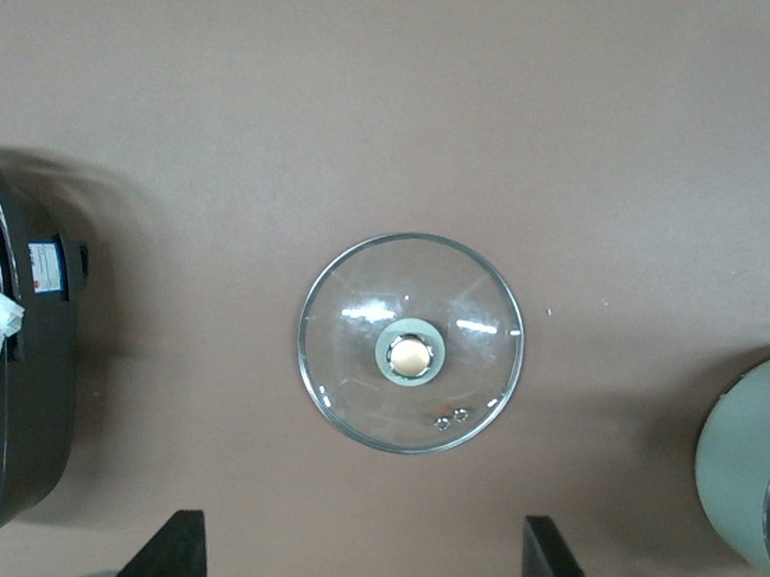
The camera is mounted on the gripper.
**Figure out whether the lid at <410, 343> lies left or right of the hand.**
right

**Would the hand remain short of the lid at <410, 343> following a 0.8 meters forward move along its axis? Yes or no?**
no

